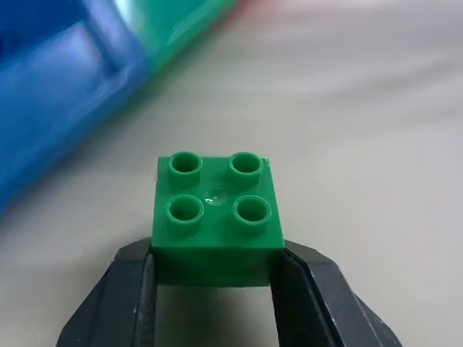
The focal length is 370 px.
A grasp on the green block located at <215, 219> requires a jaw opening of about 3.1 centimeters.
